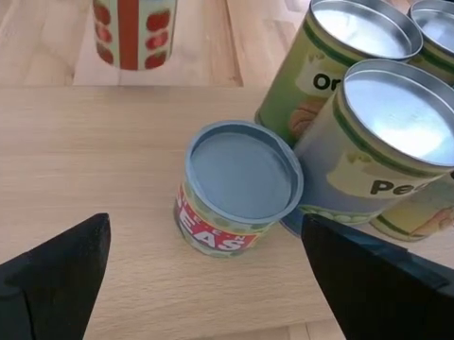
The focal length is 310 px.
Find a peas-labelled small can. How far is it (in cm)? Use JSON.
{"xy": [387, 140], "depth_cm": 12.8}
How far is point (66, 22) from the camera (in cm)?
36.0
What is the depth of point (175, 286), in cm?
17.9
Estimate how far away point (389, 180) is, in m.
0.138
